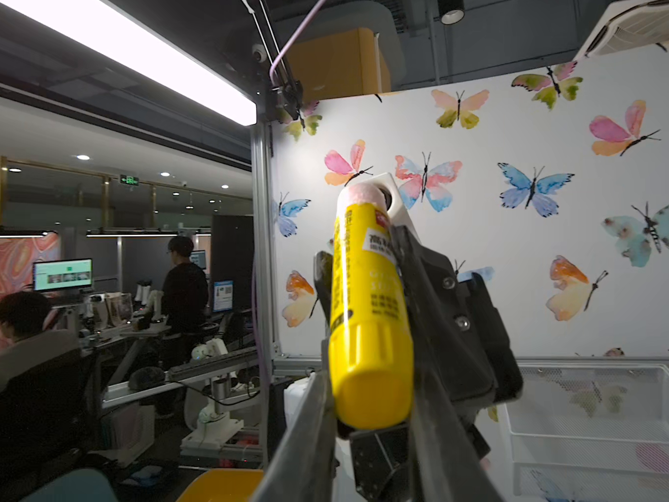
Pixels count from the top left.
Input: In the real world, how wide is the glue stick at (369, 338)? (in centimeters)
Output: It's about 2.2 cm across.
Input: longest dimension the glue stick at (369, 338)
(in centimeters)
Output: My estimate is 9.1 cm.
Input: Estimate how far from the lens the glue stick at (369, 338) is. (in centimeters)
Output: It's 8.8 cm away.
